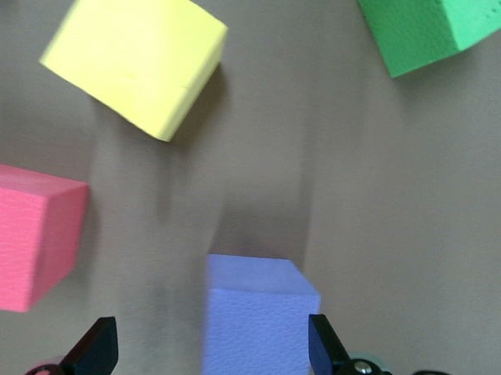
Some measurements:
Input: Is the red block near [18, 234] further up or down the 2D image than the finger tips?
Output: up
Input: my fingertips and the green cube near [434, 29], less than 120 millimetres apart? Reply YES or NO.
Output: NO
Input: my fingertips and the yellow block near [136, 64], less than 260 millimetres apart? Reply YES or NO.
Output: YES
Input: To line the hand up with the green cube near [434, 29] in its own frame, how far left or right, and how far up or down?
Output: right by 117 millimetres / up by 149 millimetres
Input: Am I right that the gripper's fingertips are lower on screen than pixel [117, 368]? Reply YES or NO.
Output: NO
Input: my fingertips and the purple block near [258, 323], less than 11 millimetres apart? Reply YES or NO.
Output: NO
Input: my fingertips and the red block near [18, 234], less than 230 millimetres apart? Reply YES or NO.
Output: YES
